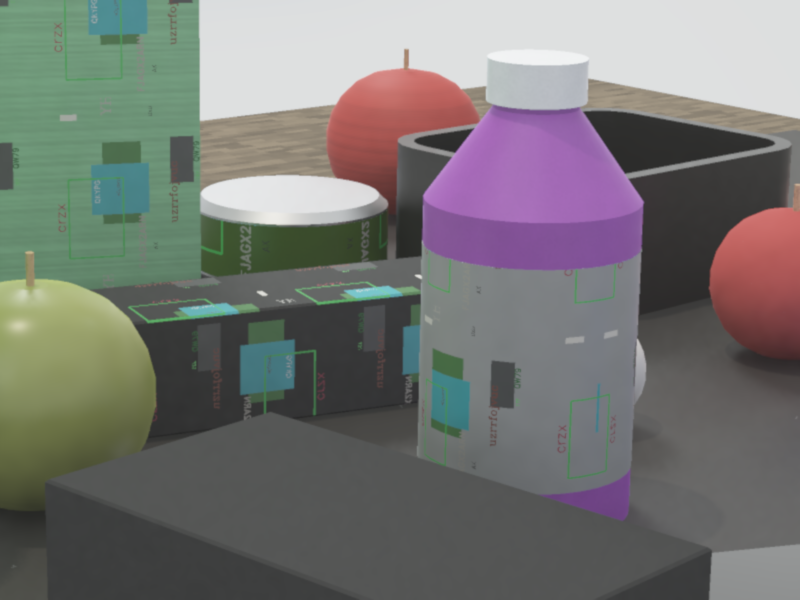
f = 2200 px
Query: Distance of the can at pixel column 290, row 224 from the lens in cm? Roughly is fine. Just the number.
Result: 92
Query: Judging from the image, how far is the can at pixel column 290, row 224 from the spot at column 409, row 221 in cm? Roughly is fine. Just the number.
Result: 6
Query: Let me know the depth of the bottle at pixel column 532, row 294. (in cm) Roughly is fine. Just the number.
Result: 63
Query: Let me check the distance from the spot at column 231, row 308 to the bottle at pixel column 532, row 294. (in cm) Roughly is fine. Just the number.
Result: 15
